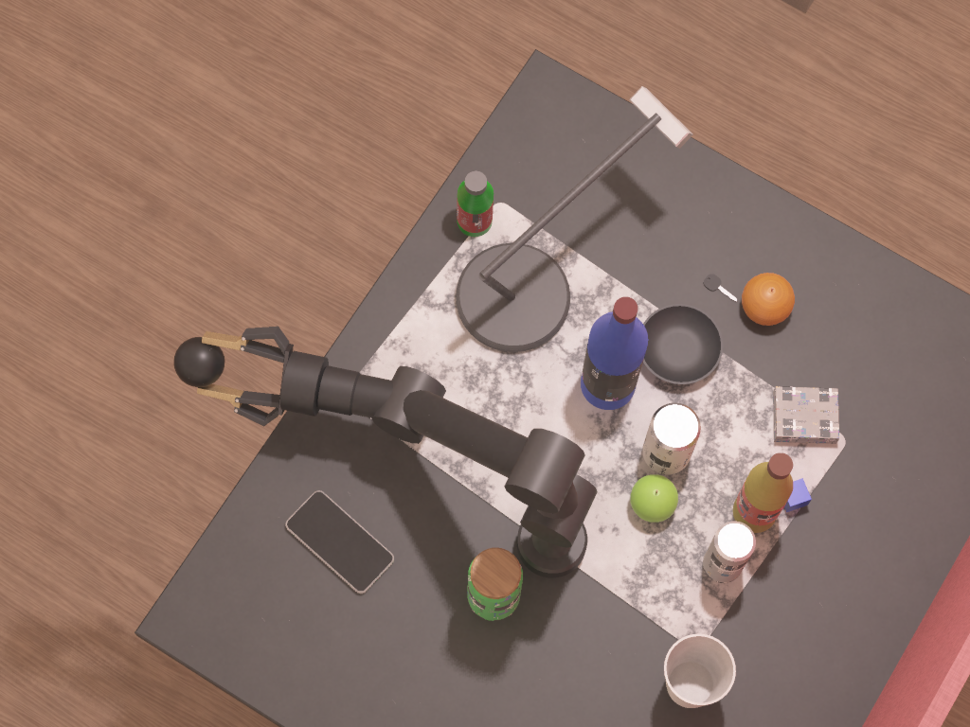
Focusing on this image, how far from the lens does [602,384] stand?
273.7cm

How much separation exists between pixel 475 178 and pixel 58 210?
1279mm

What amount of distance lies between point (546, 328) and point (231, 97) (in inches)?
49.71

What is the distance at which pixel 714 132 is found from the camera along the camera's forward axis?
12.742ft

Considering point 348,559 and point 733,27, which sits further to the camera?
point 733,27

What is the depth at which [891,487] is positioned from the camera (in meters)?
2.807

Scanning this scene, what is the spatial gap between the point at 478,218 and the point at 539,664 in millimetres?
613

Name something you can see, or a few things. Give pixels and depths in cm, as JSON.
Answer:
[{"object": "bowl", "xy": [682, 344], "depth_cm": 286.1}, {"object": "jar", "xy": [494, 584], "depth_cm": 261.2}]

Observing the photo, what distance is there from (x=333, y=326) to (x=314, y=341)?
0.145 ft

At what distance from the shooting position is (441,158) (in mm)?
3857

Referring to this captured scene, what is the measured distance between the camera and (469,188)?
2.785 m

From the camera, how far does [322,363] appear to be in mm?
2697

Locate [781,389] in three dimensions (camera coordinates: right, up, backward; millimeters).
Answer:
(403, -35, -2820)

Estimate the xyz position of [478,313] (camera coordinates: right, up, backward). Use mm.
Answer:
(-8, 68, -2856)

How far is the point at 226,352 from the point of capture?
3.729 meters

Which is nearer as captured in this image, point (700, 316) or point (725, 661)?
point (725, 661)

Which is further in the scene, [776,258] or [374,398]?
[776,258]

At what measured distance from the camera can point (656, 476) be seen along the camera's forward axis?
9.034 feet
